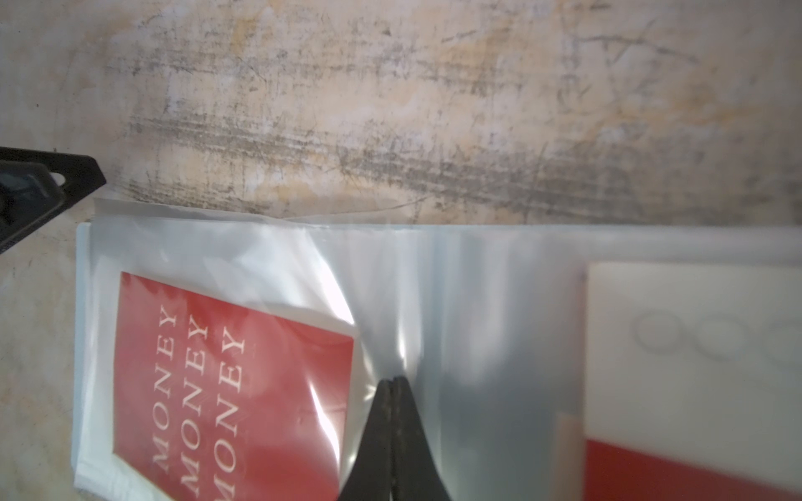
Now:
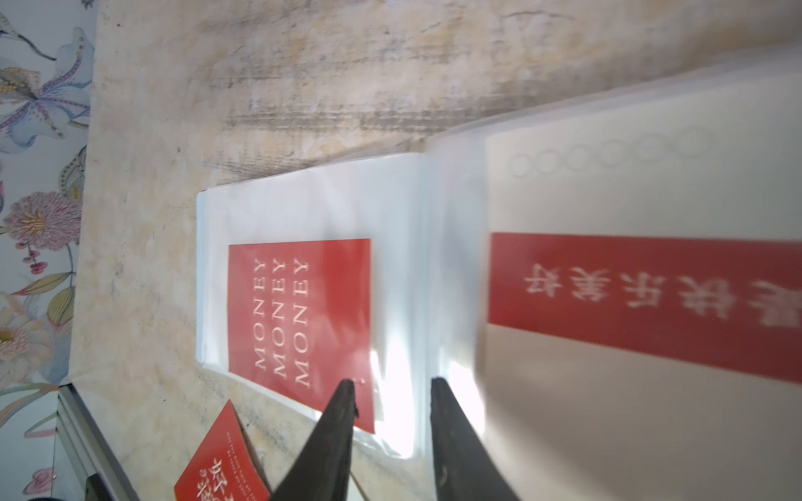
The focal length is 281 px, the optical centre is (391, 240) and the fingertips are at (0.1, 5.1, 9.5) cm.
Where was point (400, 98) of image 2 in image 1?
[406, 137]
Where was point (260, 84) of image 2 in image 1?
[182, 77]
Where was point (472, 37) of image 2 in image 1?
[527, 62]
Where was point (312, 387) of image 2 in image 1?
out of view
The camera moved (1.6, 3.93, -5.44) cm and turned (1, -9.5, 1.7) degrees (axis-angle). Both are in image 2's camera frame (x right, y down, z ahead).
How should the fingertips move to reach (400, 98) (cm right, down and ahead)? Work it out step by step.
Same point in image 1: (406, 137)
Lens distortion: small
Corrected for the turn = (406, 137) rotated by (-1, 9.5, -1.7) degrees = (450, 139)
Parallax in x = 450 − 400 = 50 px
Pixels from centre = 450 − 391 = 59 px
Depth = (focal length × move right − pixels from centre × move ahead) ÷ parallax = (281 × 1.6 − 59 × (-5.44)) ÷ 50 = (449.6 − (-320.96)) ÷ 50 = 770.56 ÷ 50 = 15.4 cm
Right of the camera ≈ 0.5 cm
Down from the camera ≈ -7.2 cm
From the fingertips = (right, down, depth) − fingertips = (0.5, -7.2, 15.4) − (0.1, 5.1, 9.5) = (0.4, -12.3, 5.9) cm
Would closing now pinch that exact spot? no
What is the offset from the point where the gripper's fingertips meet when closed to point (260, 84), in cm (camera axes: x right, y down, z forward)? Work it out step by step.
Same point in image 1: (182, 77)
Lens distortion: small, but non-square pixels can throw off triangulation
Depth by eye ≈ 21.8 cm
Right of the camera ≈ -10.2 cm
Down from the camera ≈ -11.3 cm
From the fingertips = (right, down, depth) − fingertips = (-10.2, -11.3, 21.8) − (0.1, 5.1, 9.5) = (-10.3, -16.4, 12.3) cm
Would closing now pinch that exact spot? no
